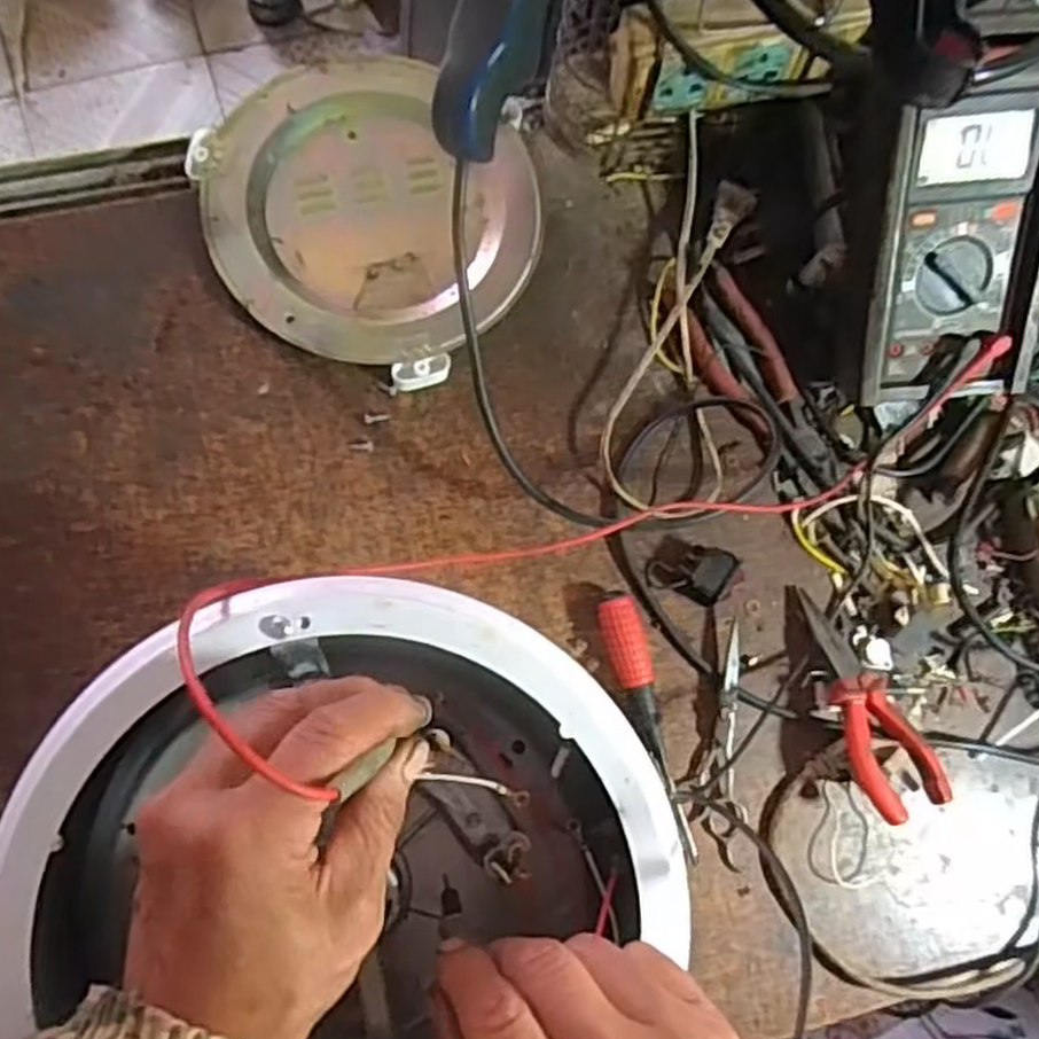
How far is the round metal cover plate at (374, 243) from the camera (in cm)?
54.9
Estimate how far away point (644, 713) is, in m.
0.51
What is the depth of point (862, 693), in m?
0.52
